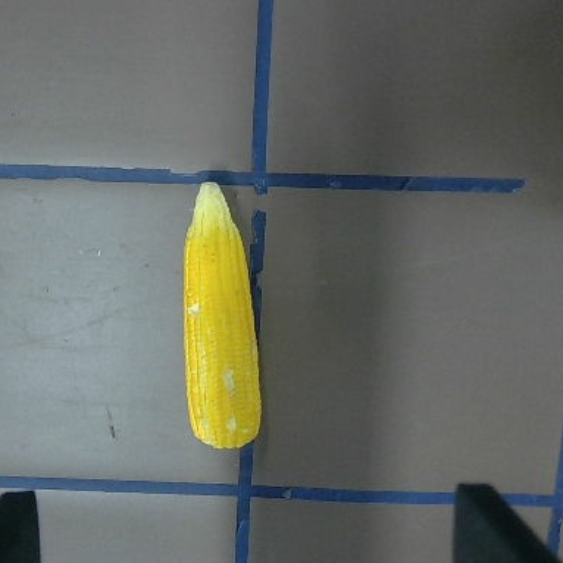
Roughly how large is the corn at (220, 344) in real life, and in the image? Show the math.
Real size ~ 18.3 cm
Edge pixels: (210, 182), (227, 448)
Size in pixels = sqrt((227 - 210)**2 + (448 - 182)**2) = 267 px
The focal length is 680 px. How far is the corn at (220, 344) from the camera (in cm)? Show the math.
Depth = focal length * real size / size in pixels = 680 * 18.3 / 267 = 46.6 cm
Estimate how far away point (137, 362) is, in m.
0.507
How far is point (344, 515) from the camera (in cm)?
52.6
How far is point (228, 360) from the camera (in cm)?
45.2
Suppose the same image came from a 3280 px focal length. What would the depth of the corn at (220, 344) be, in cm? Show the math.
Depth = focal length * real size / size in pixels = 3280 * 18.3 / 267 = 224.8 cm
